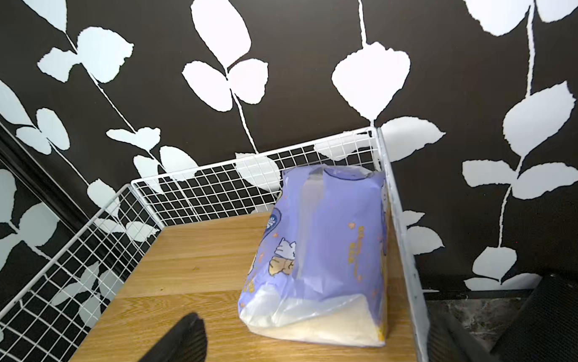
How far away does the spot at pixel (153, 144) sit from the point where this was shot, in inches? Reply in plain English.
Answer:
Seen from the camera, the spot at pixel (153, 144) lies at a depth of 21.6 inches.
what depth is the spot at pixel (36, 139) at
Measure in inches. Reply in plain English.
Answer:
The z-distance from the camera to the spot at pixel (36, 139) is 23.9 inches.
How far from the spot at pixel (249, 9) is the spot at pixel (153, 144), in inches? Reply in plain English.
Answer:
A straight line from the spot at pixel (153, 144) to the spot at pixel (249, 9) would be 12.1 inches long.
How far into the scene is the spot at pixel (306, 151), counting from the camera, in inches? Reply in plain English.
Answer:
From where the picture was taken, the spot at pixel (306, 151) is about 18.9 inches away.
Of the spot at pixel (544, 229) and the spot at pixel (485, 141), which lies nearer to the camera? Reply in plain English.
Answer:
From the camera's viewpoint, the closer of the spot at pixel (544, 229) and the spot at pixel (485, 141) is the spot at pixel (485, 141).
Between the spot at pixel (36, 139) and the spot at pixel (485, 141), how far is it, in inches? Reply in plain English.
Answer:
The segment joining the spot at pixel (485, 141) and the spot at pixel (36, 139) has a length of 32.5 inches.
